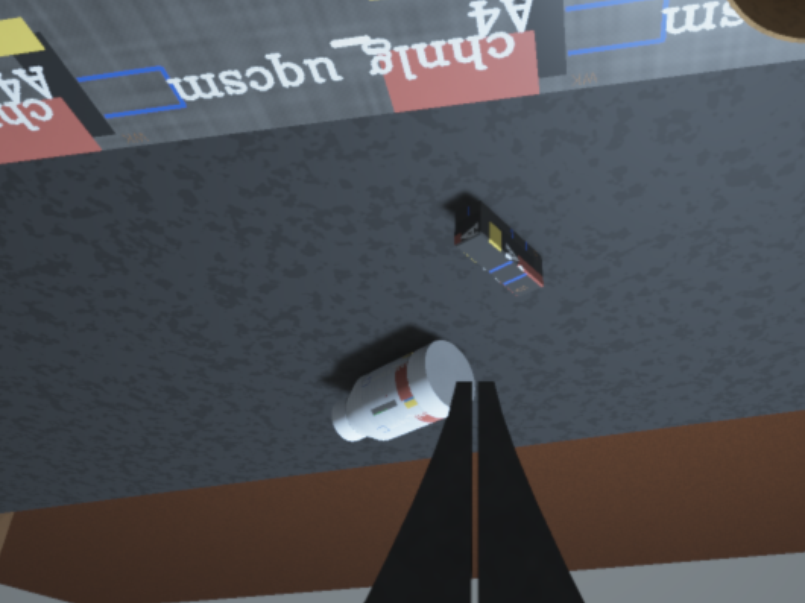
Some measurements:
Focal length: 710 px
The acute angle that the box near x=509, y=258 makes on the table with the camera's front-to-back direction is 44 degrees.
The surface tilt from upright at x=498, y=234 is 1 degree.
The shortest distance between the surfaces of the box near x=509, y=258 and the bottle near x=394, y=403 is 7.9 cm.
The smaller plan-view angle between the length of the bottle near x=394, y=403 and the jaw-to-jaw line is 41 degrees.
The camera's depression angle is 35 degrees.
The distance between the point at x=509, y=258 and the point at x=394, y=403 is 13.5 cm.
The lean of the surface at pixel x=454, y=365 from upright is 0 degrees.
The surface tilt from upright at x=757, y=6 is 0 degrees.
